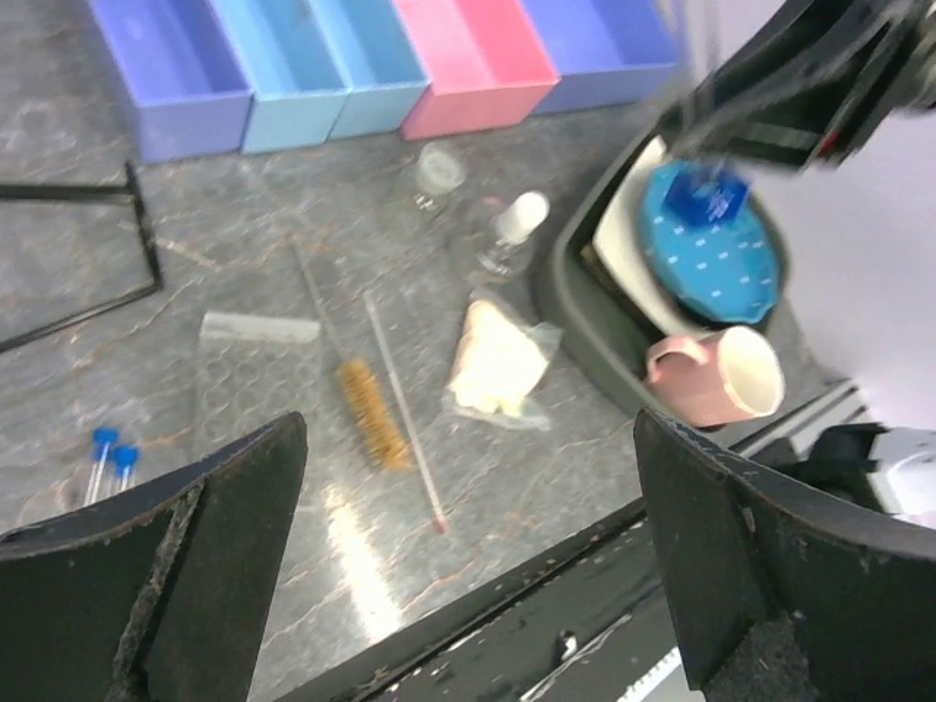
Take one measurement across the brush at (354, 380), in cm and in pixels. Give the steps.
Actual size ≈ 17.5 cm
Endpoints: (300, 267), (398, 469)
Size in the image = √((398 - 300)² + (469 - 267)²) = 225 px
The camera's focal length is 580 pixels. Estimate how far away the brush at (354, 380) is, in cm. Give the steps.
Depth = focal length × actual size / size in the image = 580 × 17.5 / 225 = 45.1 cm
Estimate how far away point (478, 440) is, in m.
0.484
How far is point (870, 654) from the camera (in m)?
0.063
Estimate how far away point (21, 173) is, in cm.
36.9
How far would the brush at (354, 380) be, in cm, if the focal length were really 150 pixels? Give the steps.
Depth = focal length × actual size / size in the image = 150 × 17.5 / 225 = 11.7 cm
